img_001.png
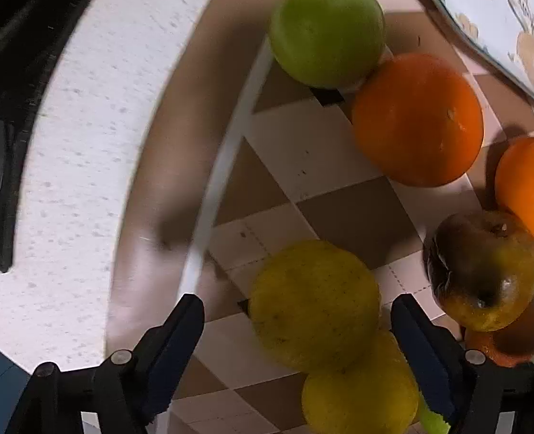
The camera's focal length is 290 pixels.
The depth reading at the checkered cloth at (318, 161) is thirteen centimetres.
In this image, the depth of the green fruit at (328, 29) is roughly eight centimetres.
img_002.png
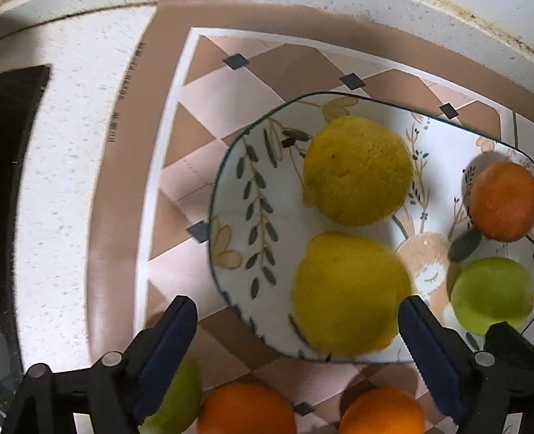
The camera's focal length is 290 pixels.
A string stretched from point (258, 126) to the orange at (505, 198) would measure fifteen centimetres.
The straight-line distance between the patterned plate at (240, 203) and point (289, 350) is nine centimetres.
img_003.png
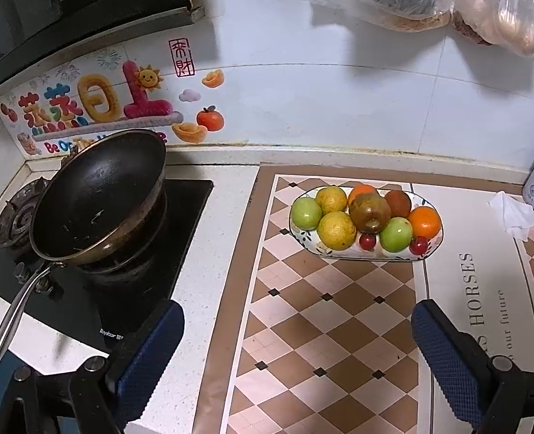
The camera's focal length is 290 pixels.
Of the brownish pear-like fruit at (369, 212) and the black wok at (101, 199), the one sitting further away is the black wok.
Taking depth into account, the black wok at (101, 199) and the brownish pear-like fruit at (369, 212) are fifty-two centimetres apart.
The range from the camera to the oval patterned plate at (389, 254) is forty-five centimetres.
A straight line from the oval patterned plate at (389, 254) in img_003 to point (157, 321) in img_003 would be forty-three centimetres long.
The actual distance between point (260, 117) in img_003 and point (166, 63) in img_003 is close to twenty-two centimetres.
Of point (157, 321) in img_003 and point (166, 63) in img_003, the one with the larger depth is point (166, 63) in img_003.
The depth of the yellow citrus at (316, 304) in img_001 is ten centimetres.
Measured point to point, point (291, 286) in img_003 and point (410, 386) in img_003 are twenty-four centimetres apart.
